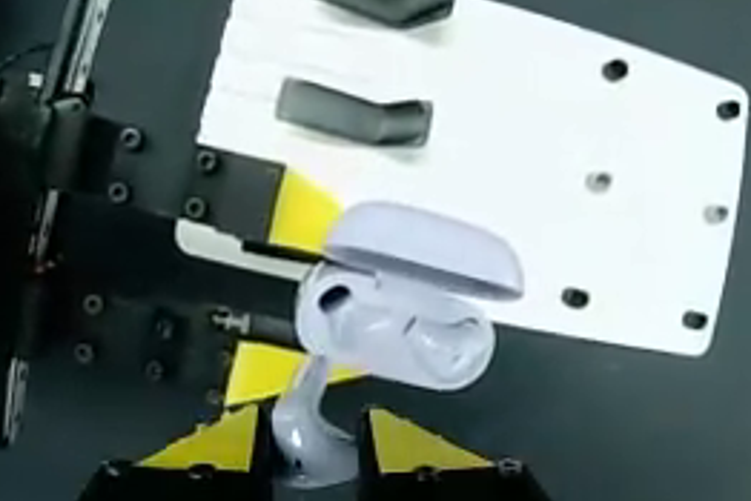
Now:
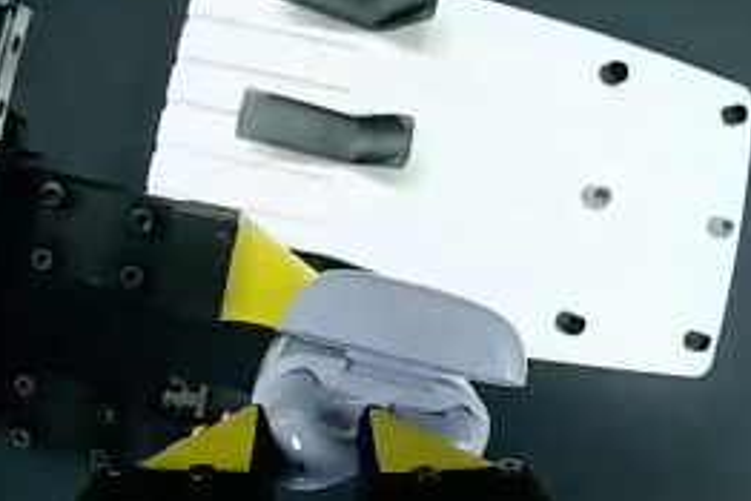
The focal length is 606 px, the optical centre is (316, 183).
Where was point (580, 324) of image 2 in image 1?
[583, 299]
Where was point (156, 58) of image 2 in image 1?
[201, 50]
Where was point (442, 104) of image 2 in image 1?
[458, 93]
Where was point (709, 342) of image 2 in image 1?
[707, 321]
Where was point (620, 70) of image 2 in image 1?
[621, 67]
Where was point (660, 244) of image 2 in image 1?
[659, 227]
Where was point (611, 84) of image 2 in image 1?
[613, 80]
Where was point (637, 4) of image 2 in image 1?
[640, 7]
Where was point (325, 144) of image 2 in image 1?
[353, 127]
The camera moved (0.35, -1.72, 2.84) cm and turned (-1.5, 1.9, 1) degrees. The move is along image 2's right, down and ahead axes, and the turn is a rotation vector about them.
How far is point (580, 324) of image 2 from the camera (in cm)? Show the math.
In image 1: (583, 299)
Lens distortion: too large to triangulate
Depth by eye ≈ 25.7 cm
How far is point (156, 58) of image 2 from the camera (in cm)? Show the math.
In image 1: (201, 50)
Lens distortion: small
Without the rotation = (201, 50) rotated by (1.5, -1.9, -1) degrees = (177, 35)
Parallax in y = 35 − 58 = -23 px
Pixels from centre = 35 − 183 = -148 px
Depth = (focal length × move down − pixels from centre × move ahead) / parallax = (606 × (-1.72) − (-148) × 2.84) / (-23) = (-1042.32 − (-420.32)) / (-23) = -622 / (-23) = 27.0 cm
